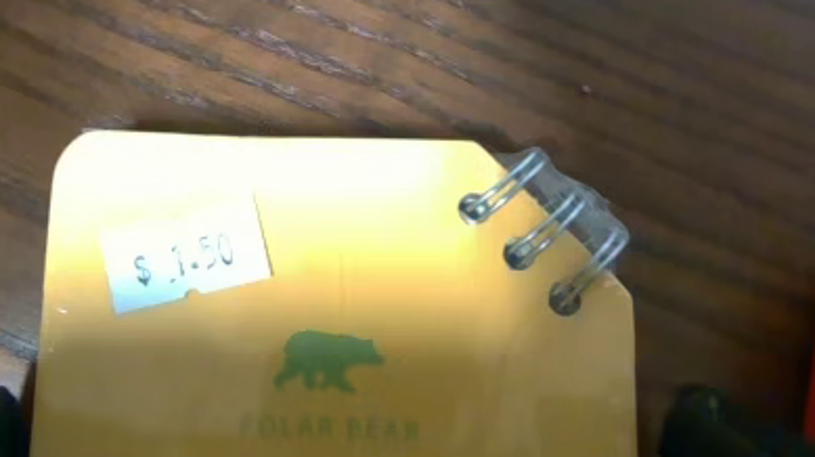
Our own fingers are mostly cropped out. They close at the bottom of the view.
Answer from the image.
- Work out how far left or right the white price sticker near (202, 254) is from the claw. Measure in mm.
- Left by 18 millimetres.
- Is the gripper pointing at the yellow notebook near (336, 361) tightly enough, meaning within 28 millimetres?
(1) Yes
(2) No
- (1) Yes
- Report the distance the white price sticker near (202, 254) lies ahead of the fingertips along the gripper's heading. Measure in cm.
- 1.0 centimetres.
